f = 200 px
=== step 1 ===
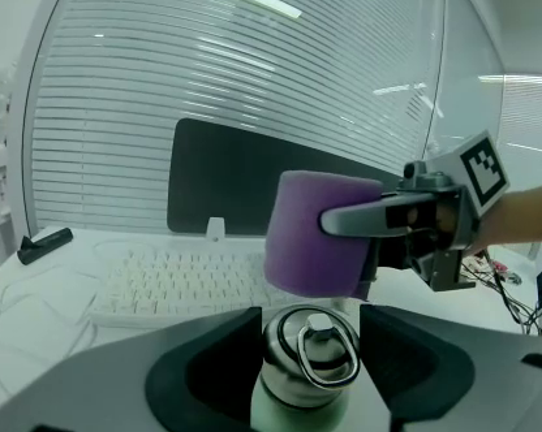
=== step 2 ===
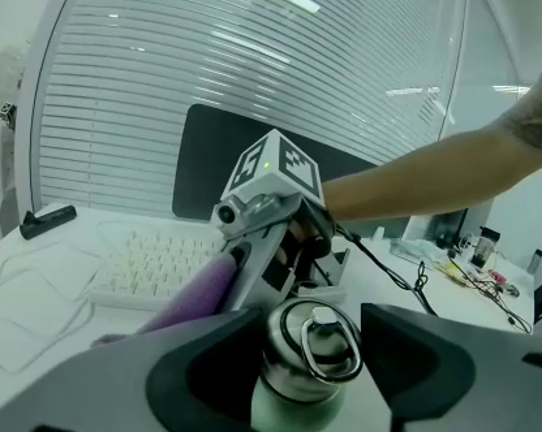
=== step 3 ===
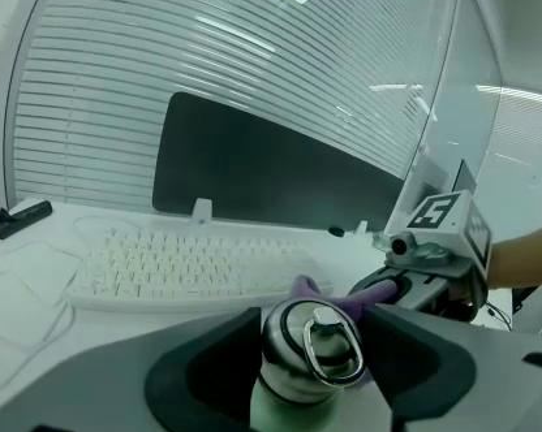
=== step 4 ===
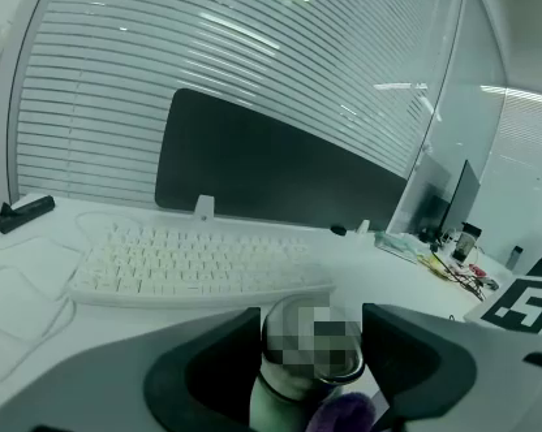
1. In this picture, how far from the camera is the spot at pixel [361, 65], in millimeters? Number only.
444
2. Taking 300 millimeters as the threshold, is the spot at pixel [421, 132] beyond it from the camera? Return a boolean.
true
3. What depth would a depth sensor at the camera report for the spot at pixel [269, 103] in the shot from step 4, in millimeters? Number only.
429
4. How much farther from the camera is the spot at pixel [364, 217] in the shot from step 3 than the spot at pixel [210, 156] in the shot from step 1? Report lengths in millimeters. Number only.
263
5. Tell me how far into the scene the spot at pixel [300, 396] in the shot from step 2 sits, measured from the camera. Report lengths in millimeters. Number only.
76
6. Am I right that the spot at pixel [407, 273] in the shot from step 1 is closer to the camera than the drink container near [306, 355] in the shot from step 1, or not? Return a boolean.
false
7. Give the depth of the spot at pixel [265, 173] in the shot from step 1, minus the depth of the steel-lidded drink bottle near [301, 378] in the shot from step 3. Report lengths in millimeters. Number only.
376
